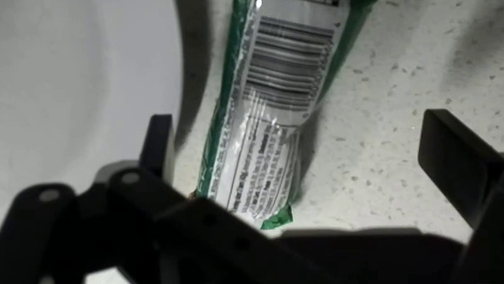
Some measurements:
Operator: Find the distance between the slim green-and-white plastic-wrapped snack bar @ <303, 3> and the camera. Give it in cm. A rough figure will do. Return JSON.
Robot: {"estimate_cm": 15}
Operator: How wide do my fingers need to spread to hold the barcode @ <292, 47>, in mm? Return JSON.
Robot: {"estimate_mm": 26}
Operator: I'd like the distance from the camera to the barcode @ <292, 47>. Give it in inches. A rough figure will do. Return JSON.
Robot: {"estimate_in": 6}
